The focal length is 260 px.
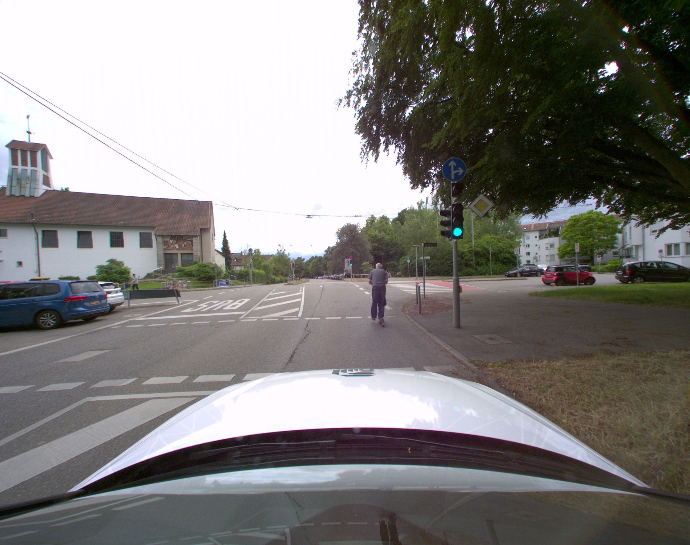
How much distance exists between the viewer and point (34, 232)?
1272 inches

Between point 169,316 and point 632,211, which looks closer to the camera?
point 169,316

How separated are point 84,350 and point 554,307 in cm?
1293

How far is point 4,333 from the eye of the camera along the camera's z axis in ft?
27.1

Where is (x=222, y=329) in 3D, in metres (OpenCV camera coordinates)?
(-3.49, 1.60, 7.09)

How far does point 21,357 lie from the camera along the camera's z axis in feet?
17.5

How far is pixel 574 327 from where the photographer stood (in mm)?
5762

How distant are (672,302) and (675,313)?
201 cm

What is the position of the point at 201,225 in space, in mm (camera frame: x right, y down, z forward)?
(-22879, -6902, 39843)

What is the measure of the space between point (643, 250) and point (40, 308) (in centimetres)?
5311

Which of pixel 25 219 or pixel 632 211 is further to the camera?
pixel 25 219

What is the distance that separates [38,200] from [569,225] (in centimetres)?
8716

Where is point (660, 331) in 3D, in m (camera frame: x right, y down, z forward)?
(6.00, 1.16, 5.00)

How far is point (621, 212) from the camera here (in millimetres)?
11979

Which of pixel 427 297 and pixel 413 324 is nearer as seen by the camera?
pixel 413 324

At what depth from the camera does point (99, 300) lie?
31.4 ft

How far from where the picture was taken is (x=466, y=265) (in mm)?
37175

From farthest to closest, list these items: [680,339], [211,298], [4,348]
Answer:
1. [211,298]
2. [4,348]
3. [680,339]

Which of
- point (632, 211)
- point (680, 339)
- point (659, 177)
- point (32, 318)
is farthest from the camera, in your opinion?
point (632, 211)

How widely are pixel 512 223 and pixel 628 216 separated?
31.8 m

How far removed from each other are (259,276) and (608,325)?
5016 cm

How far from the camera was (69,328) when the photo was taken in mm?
8444

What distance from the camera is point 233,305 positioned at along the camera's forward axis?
42.3ft
